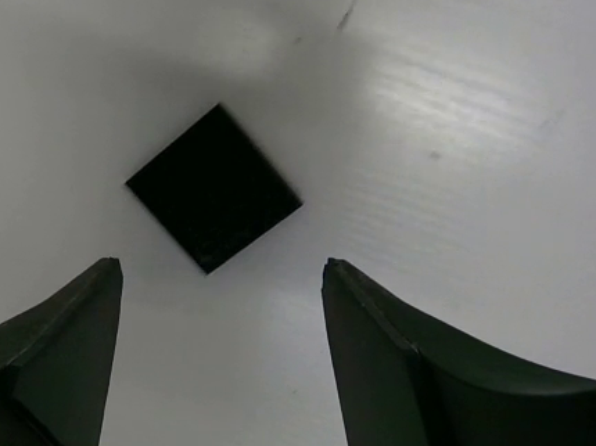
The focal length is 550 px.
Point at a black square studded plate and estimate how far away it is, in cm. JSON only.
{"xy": [209, 187], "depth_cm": 20.3}
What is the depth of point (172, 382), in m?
0.232
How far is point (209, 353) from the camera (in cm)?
22.6
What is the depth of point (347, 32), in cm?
18.3
